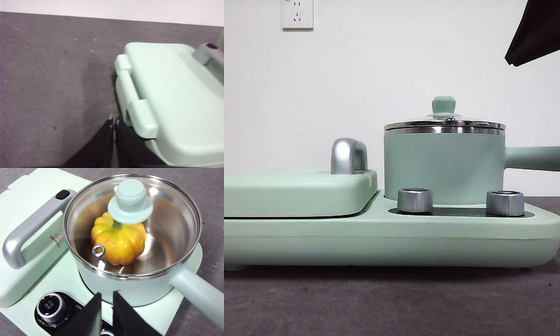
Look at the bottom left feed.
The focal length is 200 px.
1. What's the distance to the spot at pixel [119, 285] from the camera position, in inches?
Roughly 8.4 inches.
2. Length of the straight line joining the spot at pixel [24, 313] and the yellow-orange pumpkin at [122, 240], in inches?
Roughly 6.5 inches.
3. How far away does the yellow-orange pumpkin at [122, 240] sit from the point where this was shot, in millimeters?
Roughly 270 millimeters.
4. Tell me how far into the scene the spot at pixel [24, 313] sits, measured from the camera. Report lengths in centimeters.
Roughly 26.8 centimeters.
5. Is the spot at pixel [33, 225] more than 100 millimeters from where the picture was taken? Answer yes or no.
Yes.
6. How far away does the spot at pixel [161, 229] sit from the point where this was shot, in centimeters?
Roughly 29.0 centimeters.
